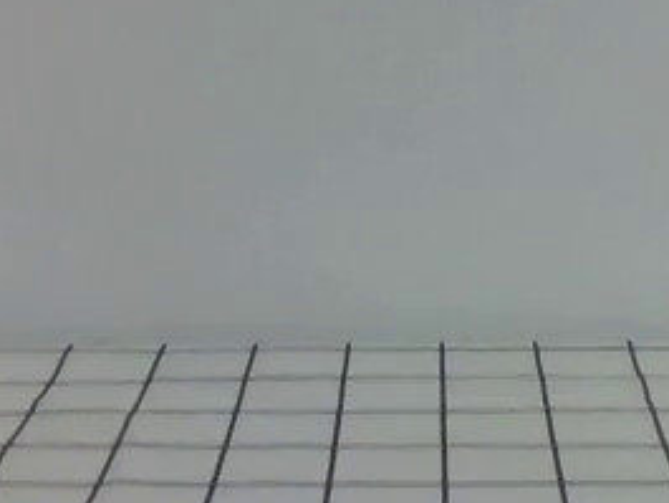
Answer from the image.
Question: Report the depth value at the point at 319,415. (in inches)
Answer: roughly 28.4 inches

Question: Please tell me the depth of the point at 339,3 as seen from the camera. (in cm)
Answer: roughly 75.9 centimetres

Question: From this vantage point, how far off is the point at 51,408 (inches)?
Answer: roughly 29.5 inches

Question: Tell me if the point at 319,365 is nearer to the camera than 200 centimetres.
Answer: yes

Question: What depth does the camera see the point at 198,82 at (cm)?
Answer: roughly 77.8 centimetres

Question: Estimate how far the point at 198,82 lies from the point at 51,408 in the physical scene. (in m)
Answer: roughly 0.178 metres

